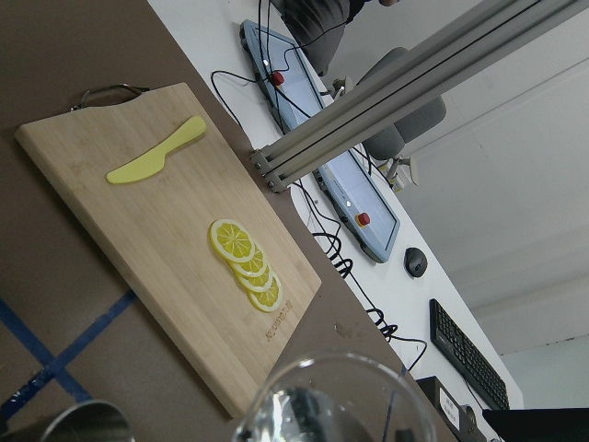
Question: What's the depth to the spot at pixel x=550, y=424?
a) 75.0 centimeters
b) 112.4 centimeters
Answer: a

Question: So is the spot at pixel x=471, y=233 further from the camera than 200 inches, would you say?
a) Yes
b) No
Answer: b

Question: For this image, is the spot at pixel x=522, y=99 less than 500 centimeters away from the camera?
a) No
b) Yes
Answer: b

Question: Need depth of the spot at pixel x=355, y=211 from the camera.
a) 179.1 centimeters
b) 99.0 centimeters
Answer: b

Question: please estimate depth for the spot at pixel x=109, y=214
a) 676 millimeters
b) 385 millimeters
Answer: b

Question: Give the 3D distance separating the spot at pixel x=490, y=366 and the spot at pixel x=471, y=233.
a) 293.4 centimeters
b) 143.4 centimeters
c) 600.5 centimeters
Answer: b

